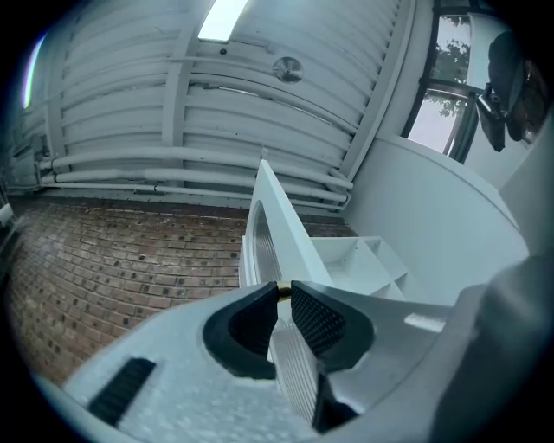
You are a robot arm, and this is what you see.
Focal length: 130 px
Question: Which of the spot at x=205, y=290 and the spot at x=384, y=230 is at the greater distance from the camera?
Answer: The spot at x=384, y=230

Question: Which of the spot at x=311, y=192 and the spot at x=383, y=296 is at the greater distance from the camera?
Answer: The spot at x=311, y=192

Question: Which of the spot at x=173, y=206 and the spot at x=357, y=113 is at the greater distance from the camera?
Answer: The spot at x=357, y=113

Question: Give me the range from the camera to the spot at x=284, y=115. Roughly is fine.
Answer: Approx. 106cm

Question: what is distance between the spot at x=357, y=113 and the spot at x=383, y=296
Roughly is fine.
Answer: Approx. 178cm

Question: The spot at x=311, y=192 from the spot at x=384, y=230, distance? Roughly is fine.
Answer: Approx. 84cm

